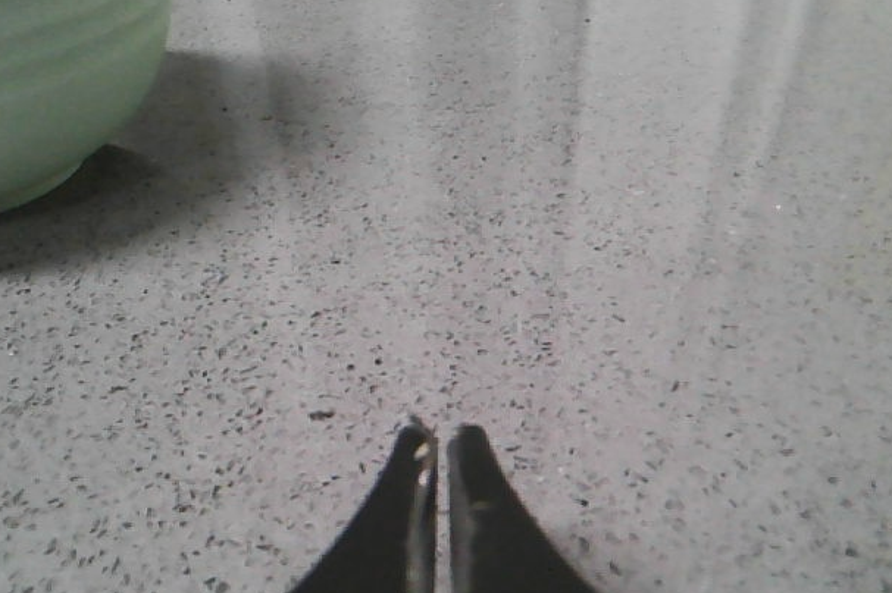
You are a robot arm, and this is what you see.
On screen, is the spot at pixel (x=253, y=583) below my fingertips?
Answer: yes
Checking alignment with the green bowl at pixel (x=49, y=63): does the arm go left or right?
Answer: left
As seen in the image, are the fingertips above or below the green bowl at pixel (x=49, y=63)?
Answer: below
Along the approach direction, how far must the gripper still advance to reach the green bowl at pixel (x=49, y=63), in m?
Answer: 0.118 metres
